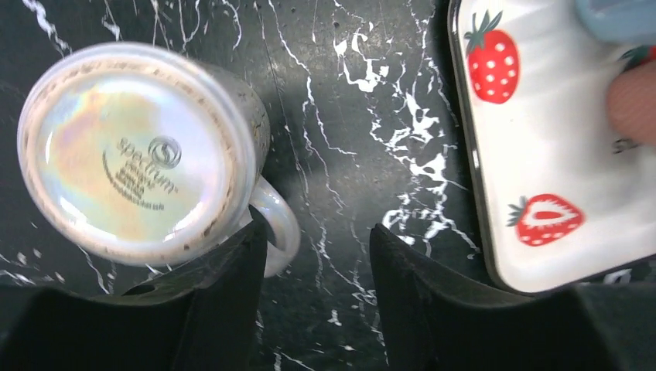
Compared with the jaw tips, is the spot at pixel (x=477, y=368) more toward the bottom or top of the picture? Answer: bottom
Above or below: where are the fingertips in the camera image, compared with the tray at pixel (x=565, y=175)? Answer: below
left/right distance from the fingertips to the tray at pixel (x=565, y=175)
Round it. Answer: right 0.20 metres
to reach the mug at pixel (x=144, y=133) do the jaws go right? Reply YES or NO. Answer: NO
